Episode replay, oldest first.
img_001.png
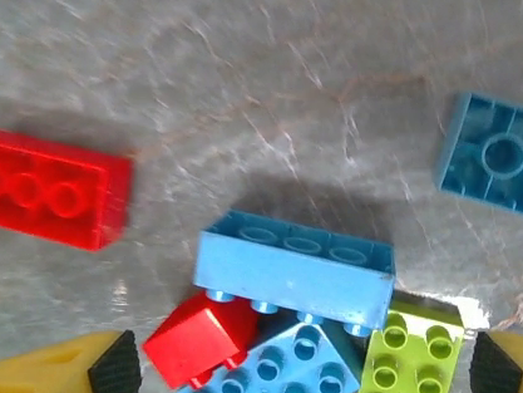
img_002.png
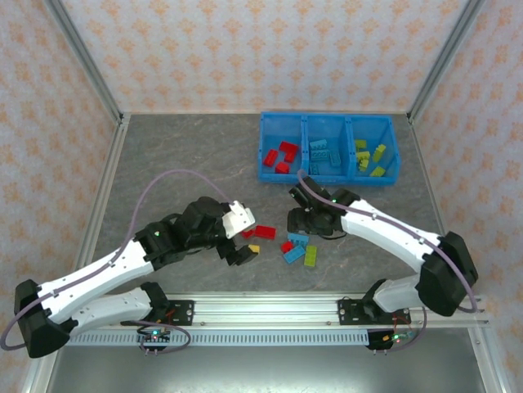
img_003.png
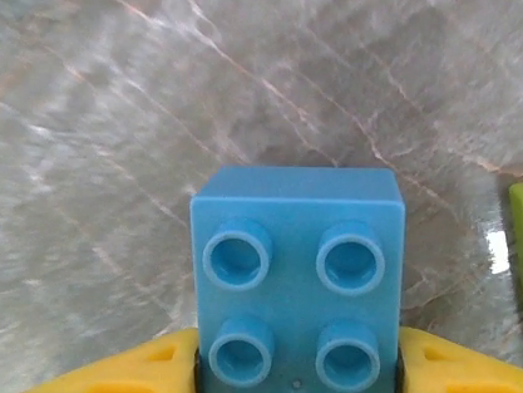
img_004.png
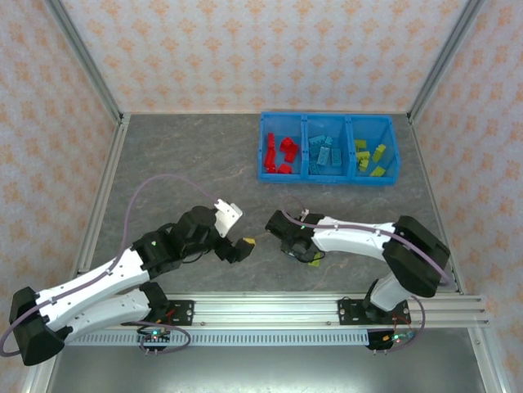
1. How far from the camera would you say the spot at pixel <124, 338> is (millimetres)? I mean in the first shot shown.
92
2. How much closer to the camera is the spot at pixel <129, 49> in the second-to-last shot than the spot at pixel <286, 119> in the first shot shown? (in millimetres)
78
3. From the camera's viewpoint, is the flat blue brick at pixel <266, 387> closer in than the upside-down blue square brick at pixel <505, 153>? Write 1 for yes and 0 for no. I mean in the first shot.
0
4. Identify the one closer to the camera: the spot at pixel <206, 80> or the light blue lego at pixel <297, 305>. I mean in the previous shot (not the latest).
light blue lego at pixel <297, 305>
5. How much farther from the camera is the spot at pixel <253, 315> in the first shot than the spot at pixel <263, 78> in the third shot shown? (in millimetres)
86
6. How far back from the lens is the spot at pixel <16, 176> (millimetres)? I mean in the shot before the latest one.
114
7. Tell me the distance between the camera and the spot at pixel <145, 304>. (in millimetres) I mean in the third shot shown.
116
